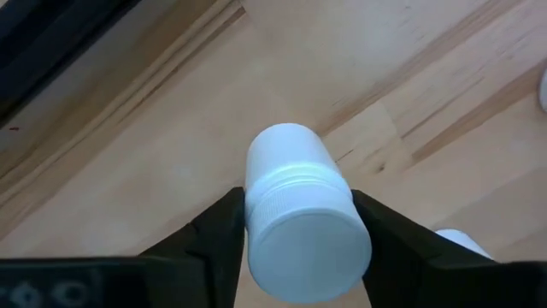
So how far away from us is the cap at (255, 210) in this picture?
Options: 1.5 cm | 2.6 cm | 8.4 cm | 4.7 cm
8.4 cm
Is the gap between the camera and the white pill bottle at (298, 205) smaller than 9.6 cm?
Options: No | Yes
Yes
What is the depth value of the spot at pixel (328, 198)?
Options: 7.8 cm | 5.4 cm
7.8 cm
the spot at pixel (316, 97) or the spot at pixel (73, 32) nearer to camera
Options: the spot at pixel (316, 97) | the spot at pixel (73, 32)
the spot at pixel (73, 32)
